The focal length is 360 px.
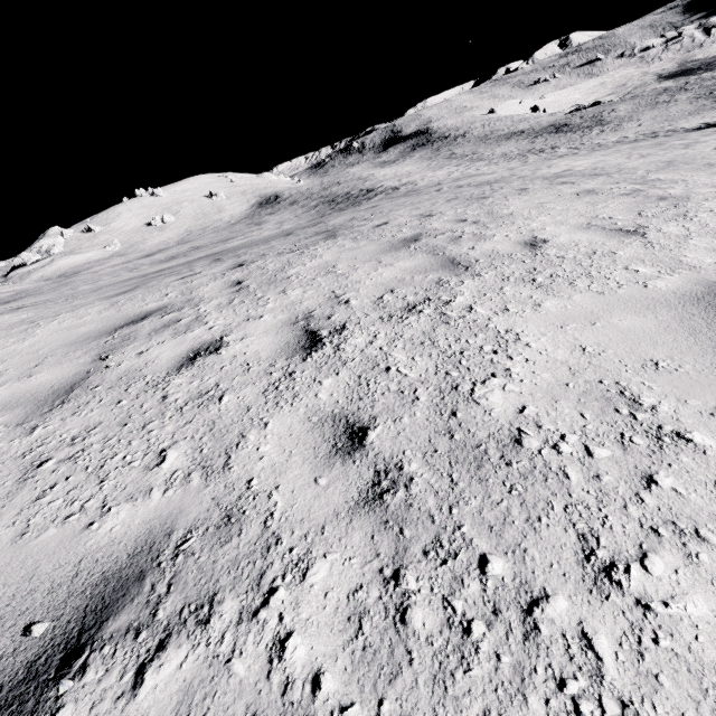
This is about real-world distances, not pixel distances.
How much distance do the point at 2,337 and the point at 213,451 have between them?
201 inches

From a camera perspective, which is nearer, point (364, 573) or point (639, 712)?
point (639, 712)

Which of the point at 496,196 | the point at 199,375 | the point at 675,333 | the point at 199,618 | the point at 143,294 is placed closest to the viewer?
the point at 199,618

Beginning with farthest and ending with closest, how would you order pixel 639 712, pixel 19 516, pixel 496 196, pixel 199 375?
1. pixel 496 196
2. pixel 199 375
3. pixel 19 516
4. pixel 639 712

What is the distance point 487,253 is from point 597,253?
1.18m

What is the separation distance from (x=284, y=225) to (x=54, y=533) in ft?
170

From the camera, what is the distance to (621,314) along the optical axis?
104 inches

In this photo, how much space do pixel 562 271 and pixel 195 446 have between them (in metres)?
3.64

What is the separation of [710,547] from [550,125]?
299 feet

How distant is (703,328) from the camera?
2340mm

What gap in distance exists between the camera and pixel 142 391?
2.89m

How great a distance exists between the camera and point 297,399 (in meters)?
2.38

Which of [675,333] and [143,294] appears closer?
[675,333]

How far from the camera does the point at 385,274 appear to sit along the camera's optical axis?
176 inches

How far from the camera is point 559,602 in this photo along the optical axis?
1.14m

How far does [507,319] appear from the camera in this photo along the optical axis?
9.43ft

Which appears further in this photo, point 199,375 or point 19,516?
point 199,375

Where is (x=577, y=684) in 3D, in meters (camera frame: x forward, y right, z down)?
(0.97, 0.60, 0.88)

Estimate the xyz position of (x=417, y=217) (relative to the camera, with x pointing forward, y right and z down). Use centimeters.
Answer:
(788, 132, -309)

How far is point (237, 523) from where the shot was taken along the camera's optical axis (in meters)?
1.61

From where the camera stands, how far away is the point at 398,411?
6.88ft

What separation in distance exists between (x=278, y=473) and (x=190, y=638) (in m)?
0.73

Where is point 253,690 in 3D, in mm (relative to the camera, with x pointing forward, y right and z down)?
(1078, -315, 1002)
